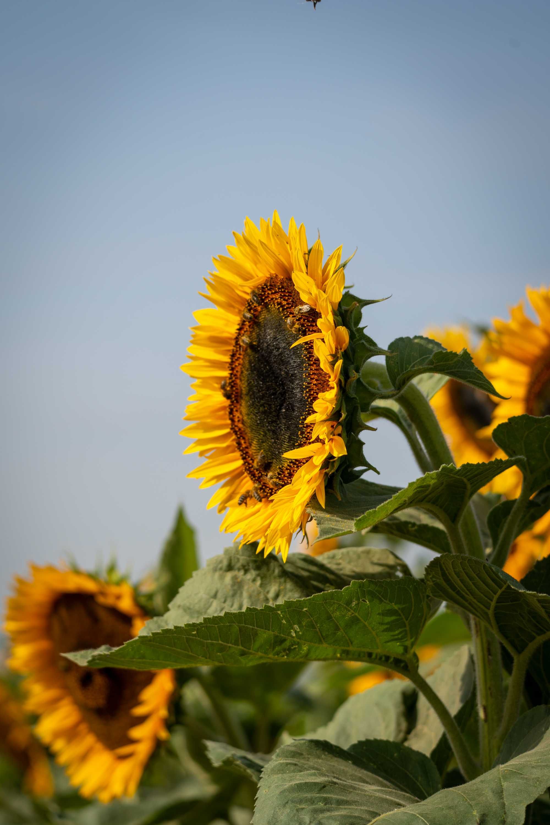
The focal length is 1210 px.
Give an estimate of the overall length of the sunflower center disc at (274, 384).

approximately 13.4 centimeters

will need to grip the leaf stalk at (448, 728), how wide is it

approximately 0.8 centimeters

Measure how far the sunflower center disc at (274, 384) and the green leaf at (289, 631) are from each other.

approximately 15.5 centimeters

